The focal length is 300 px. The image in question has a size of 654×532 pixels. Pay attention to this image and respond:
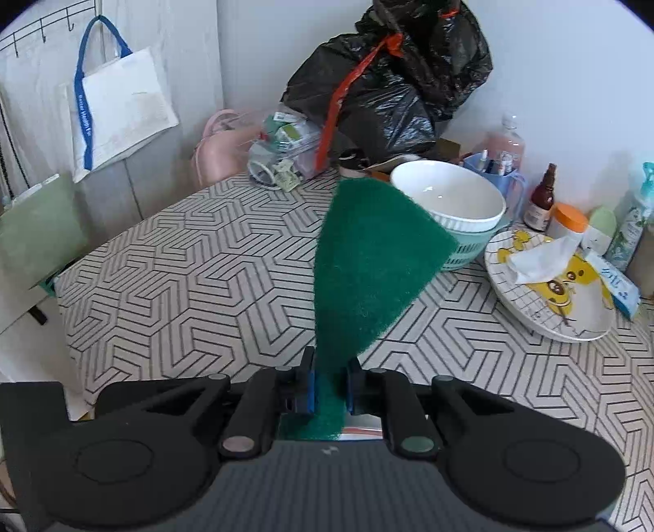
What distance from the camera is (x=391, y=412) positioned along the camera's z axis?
2.75 inches

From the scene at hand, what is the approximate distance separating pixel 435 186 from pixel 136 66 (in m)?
0.752

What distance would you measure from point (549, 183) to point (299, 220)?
1.387 ft

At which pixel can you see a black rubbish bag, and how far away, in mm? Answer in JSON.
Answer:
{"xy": [387, 82], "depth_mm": 396}

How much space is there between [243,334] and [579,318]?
403 millimetres

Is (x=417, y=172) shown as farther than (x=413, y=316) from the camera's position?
Yes

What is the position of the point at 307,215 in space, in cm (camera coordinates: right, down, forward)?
(-3.2, -10.7, 47.0)

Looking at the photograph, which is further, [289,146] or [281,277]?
[289,146]

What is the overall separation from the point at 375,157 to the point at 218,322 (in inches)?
13.18

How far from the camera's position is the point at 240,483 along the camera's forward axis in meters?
0.044

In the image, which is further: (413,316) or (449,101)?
(449,101)

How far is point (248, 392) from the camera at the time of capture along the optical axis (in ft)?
0.255

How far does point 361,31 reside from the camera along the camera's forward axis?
0.385 metres

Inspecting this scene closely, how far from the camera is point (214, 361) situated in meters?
0.277

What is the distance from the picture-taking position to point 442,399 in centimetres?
7.6

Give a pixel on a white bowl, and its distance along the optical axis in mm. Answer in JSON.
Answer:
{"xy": [449, 204], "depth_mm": 367}

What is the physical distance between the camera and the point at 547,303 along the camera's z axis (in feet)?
1.003

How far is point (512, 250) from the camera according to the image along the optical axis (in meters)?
0.374

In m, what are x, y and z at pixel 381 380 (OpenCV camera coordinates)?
(0.017, 0.031, 0.092)
